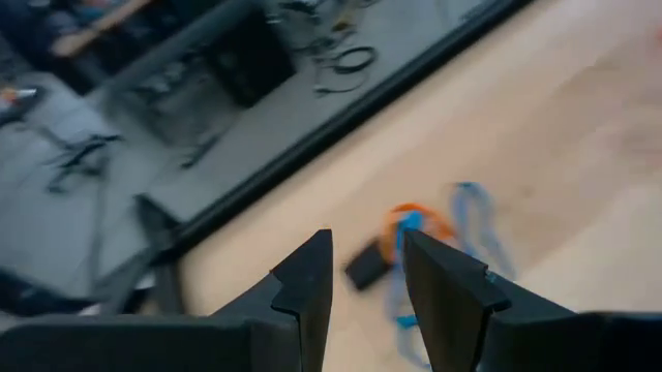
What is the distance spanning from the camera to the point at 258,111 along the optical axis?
2.182 meters

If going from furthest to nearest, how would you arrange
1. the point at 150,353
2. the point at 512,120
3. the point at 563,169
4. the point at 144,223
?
the point at 144,223 > the point at 512,120 > the point at 563,169 > the point at 150,353

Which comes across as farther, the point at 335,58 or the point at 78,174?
the point at 78,174

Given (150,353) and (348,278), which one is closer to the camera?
(150,353)

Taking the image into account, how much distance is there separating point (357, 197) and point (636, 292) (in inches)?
7.42

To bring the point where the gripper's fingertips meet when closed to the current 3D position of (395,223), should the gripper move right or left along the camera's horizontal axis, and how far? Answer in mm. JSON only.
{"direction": "right", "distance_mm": 35}

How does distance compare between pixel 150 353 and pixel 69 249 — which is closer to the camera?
pixel 150 353

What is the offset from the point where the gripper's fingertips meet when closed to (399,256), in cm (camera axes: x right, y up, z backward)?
(3.5, -2.7, -11.9)

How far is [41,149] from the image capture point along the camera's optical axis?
315.3 centimetres

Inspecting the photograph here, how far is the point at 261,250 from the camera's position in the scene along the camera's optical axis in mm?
300

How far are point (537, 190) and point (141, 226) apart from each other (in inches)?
13.42

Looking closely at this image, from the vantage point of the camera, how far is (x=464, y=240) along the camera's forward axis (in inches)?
9.07

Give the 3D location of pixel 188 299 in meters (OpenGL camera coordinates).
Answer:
(-0.129, -0.098, -0.297)

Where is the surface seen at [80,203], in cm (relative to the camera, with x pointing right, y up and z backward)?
(-185.2, -10.0, -242.6)

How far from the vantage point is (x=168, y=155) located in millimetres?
2327

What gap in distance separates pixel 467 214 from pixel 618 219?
0.086m

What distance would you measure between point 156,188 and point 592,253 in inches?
90.13

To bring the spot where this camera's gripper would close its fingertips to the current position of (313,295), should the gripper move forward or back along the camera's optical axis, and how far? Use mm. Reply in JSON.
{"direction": "back", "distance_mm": 36}

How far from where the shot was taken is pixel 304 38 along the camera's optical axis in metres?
2.497

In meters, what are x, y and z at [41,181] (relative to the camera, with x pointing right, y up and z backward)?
(-2.600, 0.072, -2.957)

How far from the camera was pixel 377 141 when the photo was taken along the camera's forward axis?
0.330 meters

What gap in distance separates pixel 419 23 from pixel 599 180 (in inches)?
83.69

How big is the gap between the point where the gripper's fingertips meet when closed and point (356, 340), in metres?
0.134

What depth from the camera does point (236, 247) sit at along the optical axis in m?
0.314

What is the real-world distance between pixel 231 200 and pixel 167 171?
2105 millimetres

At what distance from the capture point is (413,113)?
1.094 feet

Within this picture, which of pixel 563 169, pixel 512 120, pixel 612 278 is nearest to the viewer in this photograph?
pixel 612 278
